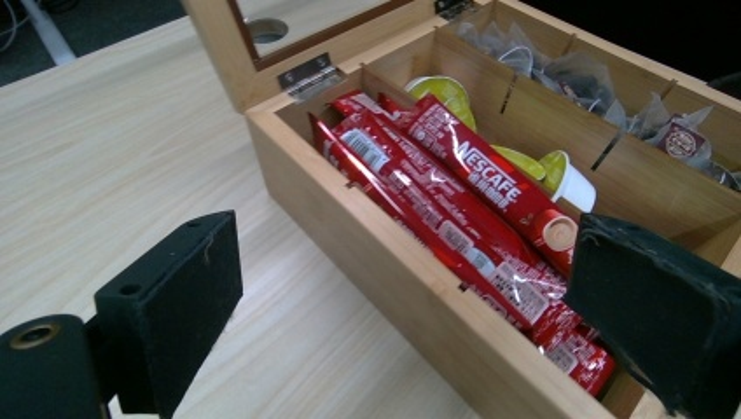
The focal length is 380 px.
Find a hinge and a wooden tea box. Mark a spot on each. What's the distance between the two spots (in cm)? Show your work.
Hinge: pixel (315, 74), depth ≈ 23.6 cm
Wooden tea box: pixel (394, 44), depth ≈ 25.6 cm
Gap across the image ≈ 5.7 cm
Depth gap = 25.6 − 23.6 = 2.0 cm
Distance = √(gap across the image² + depth gap²) = √(5.7² + 2.0²) = 6.0 cm
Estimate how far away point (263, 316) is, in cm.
22.1
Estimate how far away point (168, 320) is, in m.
0.07
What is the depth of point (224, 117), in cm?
32.0
